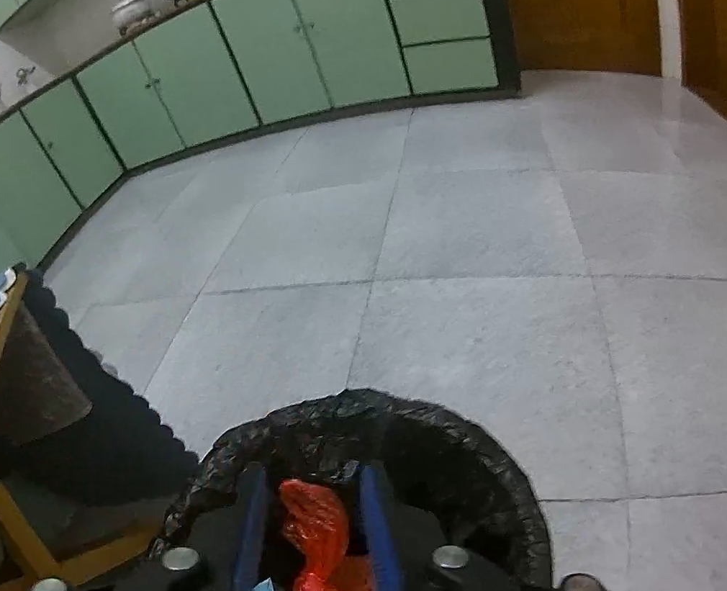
> Say the depth of pixel [317, 30].
Options: 6.9m | 3.4m | 1.6m
1.6m
> is the camera less than 0.2m away from pixel [354, 482]
Options: Yes | No
No
> Which of these is closer to the viewer: pixel [208, 313] or pixel [209, 246]?
Options: pixel [208, 313] | pixel [209, 246]
pixel [208, 313]
